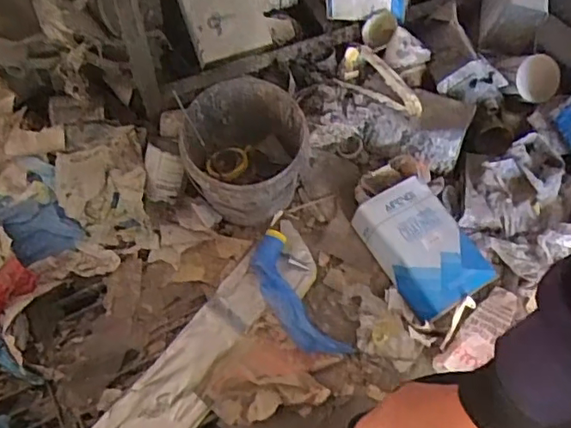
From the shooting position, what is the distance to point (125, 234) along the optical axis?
1.358 metres

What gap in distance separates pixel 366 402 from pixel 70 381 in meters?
0.616

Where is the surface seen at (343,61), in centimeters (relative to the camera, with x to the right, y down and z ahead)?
(14.0, -36.9, 140.0)

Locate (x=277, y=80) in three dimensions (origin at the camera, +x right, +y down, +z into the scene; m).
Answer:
(-0.020, -0.328, 1.417)

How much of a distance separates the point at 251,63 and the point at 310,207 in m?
0.369

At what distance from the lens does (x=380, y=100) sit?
1329 mm

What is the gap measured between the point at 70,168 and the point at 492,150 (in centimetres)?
100.2

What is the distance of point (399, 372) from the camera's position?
4.040 feet

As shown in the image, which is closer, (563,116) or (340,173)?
(563,116)

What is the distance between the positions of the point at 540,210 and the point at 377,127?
1.307ft

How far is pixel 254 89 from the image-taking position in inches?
49.75

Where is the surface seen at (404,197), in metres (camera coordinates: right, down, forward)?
(0.265, -0.037, 1.287)

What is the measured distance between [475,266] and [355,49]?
57.7cm

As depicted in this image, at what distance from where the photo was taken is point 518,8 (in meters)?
1.320

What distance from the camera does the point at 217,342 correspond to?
4.128 feet

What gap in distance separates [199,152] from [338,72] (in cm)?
39.4

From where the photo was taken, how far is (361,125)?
1337mm

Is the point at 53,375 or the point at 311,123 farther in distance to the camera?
the point at 311,123

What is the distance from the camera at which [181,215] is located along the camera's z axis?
1361mm

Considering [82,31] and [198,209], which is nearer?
[82,31]

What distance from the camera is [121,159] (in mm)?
1333
